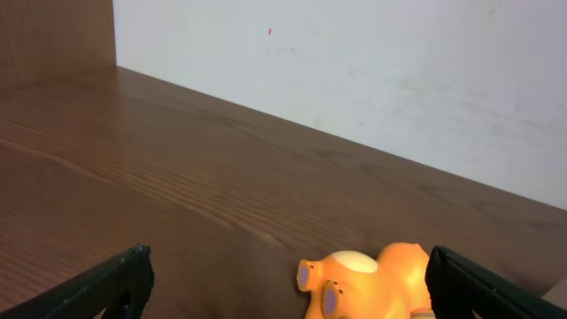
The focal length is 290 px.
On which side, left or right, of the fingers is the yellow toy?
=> right
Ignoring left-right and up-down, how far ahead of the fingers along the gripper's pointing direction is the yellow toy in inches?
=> 3.3
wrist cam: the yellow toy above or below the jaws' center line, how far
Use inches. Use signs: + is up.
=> -4.4
